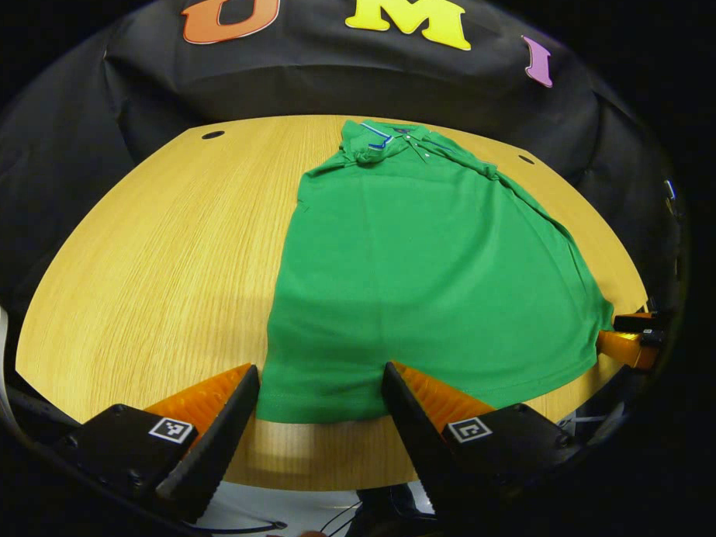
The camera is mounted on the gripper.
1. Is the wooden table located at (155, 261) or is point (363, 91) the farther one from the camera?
Point (363, 91).
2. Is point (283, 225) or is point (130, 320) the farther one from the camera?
Point (283, 225).
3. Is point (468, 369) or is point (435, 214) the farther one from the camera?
Point (435, 214).
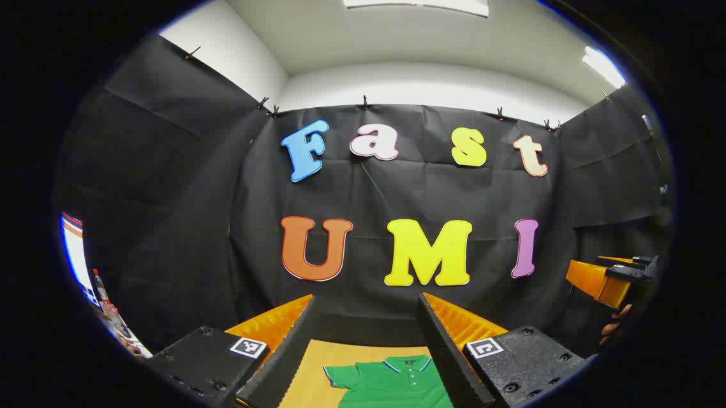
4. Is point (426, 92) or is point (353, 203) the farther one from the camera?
Point (426, 92).
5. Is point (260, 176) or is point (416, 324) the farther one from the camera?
Point (260, 176).
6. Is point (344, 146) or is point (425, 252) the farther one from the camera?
Point (344, 146).
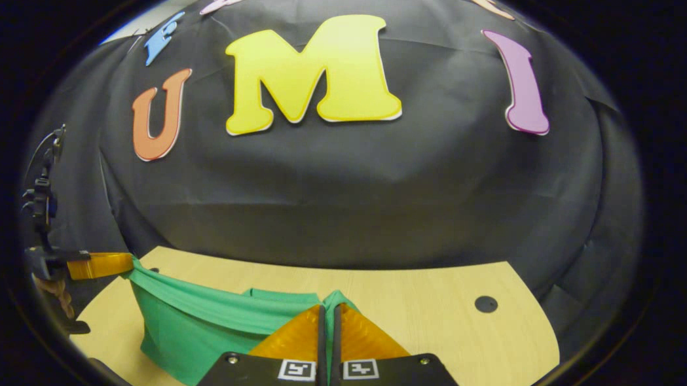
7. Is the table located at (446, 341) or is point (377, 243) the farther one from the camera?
Point (377, 243).
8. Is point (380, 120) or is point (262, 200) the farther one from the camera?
Point (262, 200).
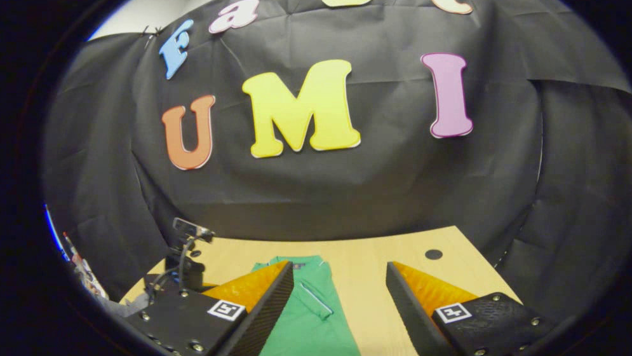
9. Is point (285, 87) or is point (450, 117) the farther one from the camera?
Point (285, 87).
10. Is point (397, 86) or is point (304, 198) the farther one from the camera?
Point (304, 198).
